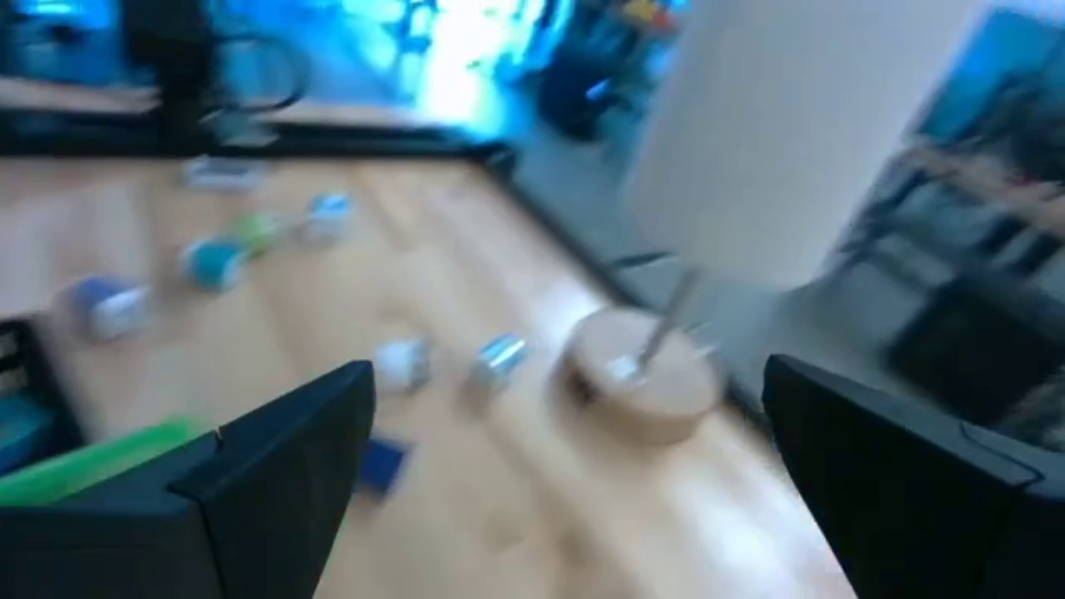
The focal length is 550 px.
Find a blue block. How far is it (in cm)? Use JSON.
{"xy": [386, 451], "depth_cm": 35.3}
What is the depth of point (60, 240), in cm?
43.6
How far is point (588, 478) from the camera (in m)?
0.41
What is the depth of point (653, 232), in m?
0.36
